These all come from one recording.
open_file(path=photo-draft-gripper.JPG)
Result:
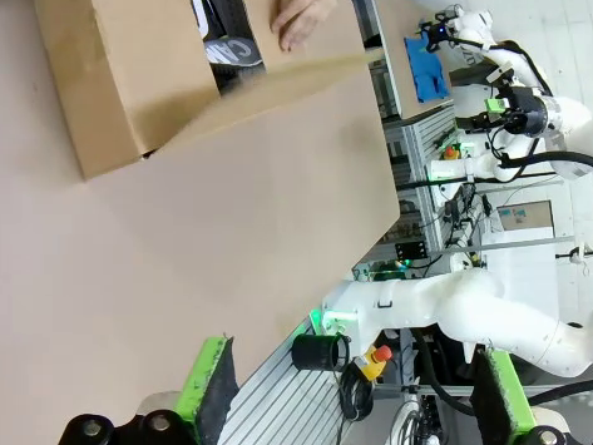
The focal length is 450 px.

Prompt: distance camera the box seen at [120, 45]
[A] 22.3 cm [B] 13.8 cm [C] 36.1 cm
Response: C

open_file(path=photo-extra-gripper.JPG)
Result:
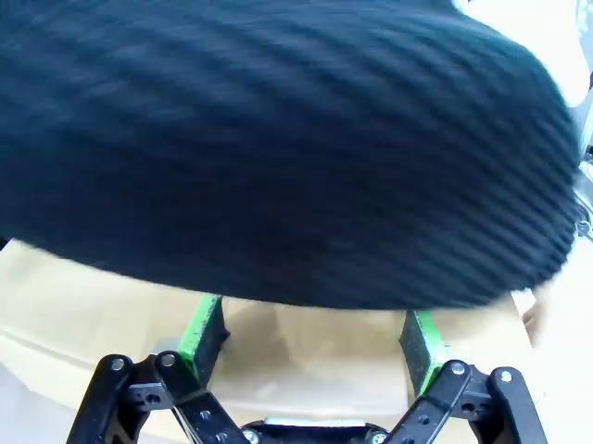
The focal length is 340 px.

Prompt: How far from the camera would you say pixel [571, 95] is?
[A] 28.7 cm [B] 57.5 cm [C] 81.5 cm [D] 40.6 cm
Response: D

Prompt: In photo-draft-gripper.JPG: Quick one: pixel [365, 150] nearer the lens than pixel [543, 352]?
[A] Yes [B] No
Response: B

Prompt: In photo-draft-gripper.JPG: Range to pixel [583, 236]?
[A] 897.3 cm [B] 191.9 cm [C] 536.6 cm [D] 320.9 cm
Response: D

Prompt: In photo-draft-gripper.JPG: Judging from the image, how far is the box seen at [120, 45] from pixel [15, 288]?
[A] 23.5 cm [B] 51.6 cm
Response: A

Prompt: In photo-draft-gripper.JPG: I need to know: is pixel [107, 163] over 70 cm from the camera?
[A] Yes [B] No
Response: B

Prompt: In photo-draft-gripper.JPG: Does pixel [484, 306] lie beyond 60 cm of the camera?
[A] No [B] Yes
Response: B

